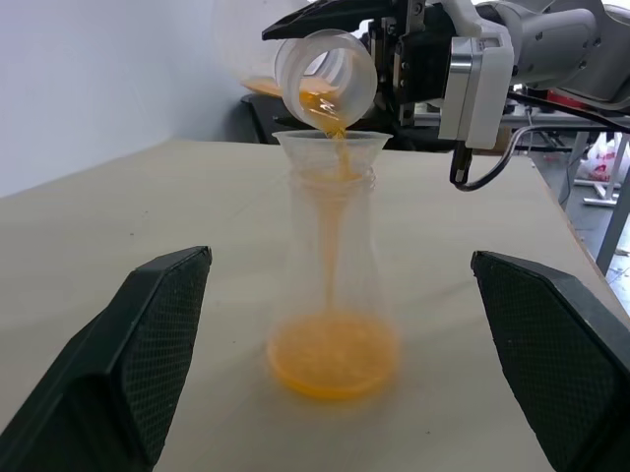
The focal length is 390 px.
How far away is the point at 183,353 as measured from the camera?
0.081m

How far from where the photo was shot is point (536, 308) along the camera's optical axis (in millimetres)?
74

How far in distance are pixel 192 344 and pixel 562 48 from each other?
28.5cm

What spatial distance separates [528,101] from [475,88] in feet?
0.519

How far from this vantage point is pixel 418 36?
0.196 m

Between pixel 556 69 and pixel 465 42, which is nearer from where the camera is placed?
pixel 465 42

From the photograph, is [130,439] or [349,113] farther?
[349,113]

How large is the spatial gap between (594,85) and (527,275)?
261mm

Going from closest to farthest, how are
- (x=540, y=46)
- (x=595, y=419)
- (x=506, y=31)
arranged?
1. (x=595, y=419)
2. (x=506, y=31)
3. (x=540, y=46)

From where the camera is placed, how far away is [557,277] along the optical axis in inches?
2.90

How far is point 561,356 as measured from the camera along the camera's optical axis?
6.7 centimetres

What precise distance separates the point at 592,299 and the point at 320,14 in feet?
0.621

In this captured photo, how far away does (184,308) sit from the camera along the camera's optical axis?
0.267ft

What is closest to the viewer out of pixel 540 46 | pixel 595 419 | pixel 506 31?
pixel 595 419

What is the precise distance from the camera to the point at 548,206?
51.0cm

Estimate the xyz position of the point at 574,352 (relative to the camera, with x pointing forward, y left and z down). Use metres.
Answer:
(0.064, -0.044, 0.019)

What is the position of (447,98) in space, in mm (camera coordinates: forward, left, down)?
(181, -62, -65)

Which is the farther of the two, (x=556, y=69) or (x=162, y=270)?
(x=556, y=69)

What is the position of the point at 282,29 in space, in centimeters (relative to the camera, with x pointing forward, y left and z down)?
(20.3, 1.8, -11.0)

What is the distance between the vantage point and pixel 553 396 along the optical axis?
0.225 feet

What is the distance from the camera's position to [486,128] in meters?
0.180

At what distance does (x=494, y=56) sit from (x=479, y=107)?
0.022 metres
